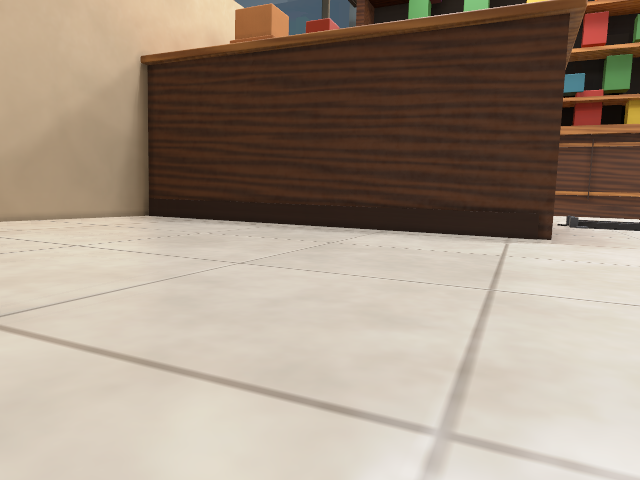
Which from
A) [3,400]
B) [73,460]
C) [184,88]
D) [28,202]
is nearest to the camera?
[73,460]

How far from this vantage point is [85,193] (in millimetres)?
2180

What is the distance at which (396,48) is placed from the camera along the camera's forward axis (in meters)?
1.902

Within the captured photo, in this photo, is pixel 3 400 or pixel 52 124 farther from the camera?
pixel 52 124

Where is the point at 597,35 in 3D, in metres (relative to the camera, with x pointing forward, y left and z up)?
(4.388, -2.747, 2.024)

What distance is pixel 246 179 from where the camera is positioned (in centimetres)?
226.8

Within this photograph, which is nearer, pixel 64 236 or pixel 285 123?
pixel 64 236

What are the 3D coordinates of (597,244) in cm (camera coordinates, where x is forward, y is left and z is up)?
(159.2, -99.7, -1.6)

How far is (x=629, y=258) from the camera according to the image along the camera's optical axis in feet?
3.978

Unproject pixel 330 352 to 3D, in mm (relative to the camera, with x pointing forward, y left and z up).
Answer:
(422, -10, -107)

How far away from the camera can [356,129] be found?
78.93 inches

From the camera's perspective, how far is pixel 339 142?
204.4 cm

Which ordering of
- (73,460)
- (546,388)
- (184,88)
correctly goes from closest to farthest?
(73,460) < (546,388) < (184,88)

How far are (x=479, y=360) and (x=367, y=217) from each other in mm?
1599

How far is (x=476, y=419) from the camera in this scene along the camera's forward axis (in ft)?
0.990

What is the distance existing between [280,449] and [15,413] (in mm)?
180

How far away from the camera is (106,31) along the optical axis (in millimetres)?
2225

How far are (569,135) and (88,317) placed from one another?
4969 mm

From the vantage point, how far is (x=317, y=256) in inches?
42.30

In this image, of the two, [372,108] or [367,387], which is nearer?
[367,387]

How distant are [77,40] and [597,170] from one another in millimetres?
4531

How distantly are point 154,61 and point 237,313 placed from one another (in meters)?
2.275
